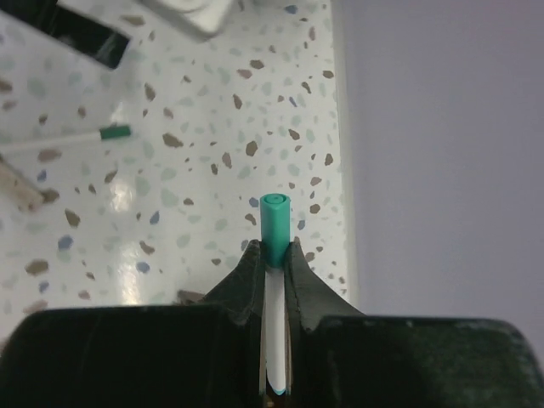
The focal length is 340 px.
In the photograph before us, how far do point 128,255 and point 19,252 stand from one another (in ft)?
0.324

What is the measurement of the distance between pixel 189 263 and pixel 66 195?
151mm

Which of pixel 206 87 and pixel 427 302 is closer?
pixel 206 87

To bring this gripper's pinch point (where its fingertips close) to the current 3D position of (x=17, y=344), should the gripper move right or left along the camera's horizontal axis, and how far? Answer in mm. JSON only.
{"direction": "left", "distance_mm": 24}

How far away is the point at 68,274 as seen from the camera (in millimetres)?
343

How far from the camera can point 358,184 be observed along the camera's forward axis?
0.537 m

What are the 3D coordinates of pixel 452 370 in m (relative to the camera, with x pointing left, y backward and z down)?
(-0.016, -0.030, 0.015)

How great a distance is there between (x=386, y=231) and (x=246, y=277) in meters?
0.436

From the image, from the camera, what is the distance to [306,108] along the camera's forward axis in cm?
48.4

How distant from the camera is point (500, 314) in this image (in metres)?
0.361

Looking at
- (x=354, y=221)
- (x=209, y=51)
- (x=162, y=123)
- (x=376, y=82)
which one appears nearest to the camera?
(x=162, y=123)

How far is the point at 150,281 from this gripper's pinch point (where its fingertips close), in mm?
284

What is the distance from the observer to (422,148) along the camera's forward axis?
42.9 cm

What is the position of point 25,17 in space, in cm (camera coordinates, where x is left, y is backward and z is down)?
(14.8, -19.4, -11.2)

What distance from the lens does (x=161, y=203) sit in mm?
388

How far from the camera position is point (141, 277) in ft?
1.243

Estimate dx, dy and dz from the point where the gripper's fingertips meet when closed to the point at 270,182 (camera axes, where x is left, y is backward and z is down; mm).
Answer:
(10, -309, -55)

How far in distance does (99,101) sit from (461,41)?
402mm

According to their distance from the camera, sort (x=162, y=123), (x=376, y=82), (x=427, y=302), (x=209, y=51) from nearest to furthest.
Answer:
1. (x=162, y=123)
2. (x=209, y=51)
3. (x=427, y=302)
4. (x=376, y=82)

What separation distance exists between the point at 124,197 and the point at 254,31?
27.3 cm

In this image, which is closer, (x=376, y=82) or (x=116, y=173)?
(x=116, y=173)

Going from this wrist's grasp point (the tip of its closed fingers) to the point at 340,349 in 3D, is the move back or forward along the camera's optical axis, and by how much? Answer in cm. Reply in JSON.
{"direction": "back", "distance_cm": 11.7}

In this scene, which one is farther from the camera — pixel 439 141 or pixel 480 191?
pixel 439 141

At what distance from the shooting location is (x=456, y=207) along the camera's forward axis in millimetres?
394

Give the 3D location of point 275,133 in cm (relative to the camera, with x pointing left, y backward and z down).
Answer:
(0.4, -46.0, -10.3)

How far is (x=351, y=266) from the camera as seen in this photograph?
1.780 feet

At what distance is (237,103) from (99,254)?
24.4 cm
